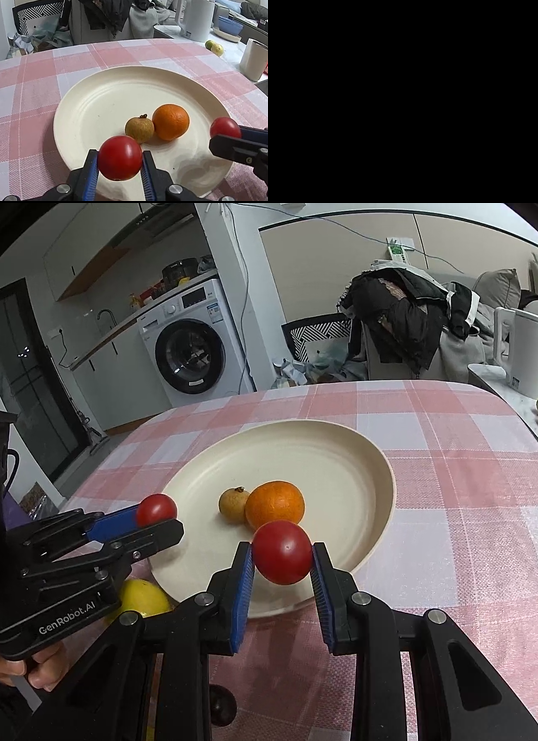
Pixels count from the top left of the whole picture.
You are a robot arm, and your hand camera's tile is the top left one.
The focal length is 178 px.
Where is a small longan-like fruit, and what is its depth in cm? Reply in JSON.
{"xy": [140, 129], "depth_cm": 19.0}
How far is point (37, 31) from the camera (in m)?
1.69
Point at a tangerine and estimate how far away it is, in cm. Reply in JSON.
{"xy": [170, 122], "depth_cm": 19.1}
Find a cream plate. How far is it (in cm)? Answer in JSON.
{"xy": [95, 89], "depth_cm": 25.9}
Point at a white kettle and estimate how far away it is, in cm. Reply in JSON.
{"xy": [196, 16], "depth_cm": 78.4}
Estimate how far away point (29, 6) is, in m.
1.53
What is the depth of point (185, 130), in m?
0.20
